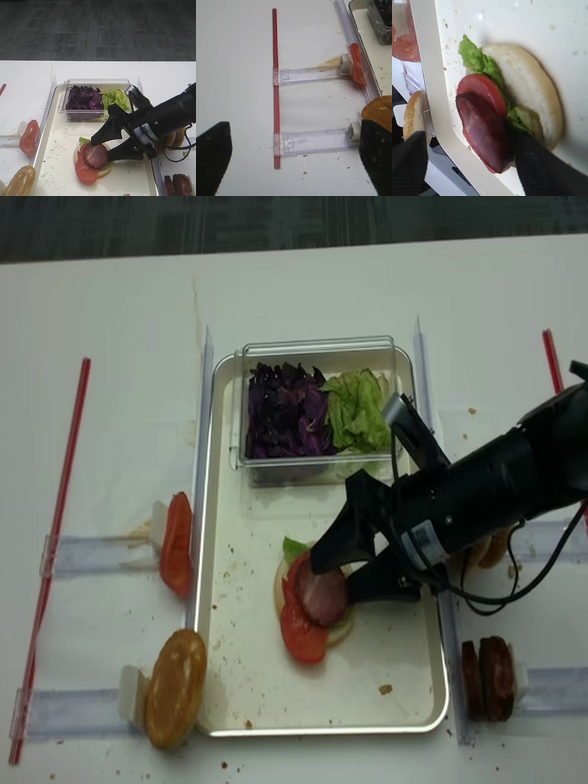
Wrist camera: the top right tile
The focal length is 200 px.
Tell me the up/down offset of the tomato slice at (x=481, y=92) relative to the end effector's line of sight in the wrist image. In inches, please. 1 up
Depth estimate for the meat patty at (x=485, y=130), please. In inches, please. 5
